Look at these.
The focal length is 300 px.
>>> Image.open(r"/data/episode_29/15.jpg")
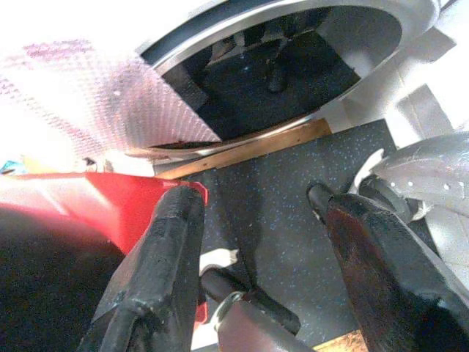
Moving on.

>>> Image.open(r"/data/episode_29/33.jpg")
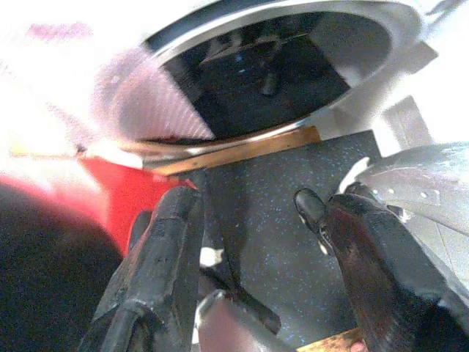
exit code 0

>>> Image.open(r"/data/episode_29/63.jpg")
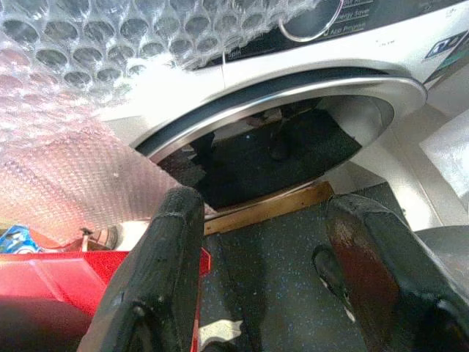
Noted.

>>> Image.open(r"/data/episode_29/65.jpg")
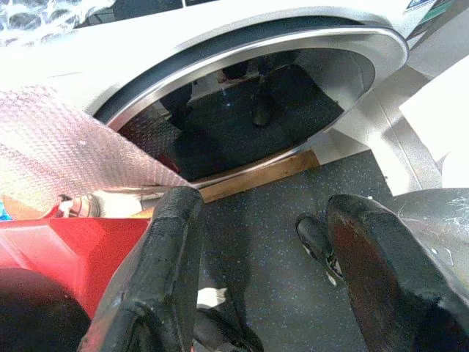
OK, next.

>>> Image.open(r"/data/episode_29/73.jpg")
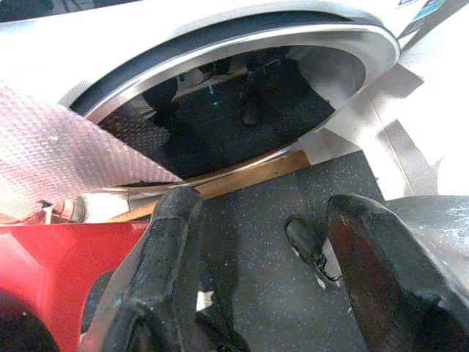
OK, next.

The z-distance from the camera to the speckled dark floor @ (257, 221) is 718 millimetres.
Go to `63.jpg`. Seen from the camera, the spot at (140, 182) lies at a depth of 330 millimetres.
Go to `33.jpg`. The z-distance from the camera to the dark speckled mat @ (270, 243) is 728 millimetres.
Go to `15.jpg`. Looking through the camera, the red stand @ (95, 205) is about 286 millimetres away.
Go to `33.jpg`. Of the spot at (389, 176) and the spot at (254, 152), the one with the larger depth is the spot at (254, 152).
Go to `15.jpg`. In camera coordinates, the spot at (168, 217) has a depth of 72 millimetres.
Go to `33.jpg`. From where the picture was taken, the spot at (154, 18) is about 256 millimetres away.
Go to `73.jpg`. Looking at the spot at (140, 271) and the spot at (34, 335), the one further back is the spot at (34, 335).
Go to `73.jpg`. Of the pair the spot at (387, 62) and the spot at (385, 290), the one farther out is the spot at (387, 62).
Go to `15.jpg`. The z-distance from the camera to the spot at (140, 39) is 258 millimetres.
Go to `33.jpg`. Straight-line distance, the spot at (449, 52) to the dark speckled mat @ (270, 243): 512 millimetres.
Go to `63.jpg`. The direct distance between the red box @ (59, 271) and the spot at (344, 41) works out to 330 millimetres.
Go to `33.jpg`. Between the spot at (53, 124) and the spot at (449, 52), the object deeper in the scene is the spot at (449, 52).
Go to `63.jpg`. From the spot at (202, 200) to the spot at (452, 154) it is 522 millimetres.
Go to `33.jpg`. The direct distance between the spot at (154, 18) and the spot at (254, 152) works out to 542 millimetres.
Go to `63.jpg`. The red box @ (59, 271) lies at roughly 276 millimetres from the camera.
